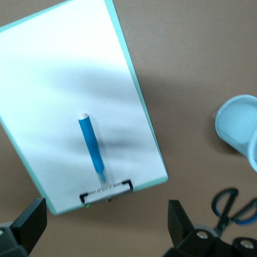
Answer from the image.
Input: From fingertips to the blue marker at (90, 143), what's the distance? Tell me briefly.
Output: My estimate: 0.170 meters.
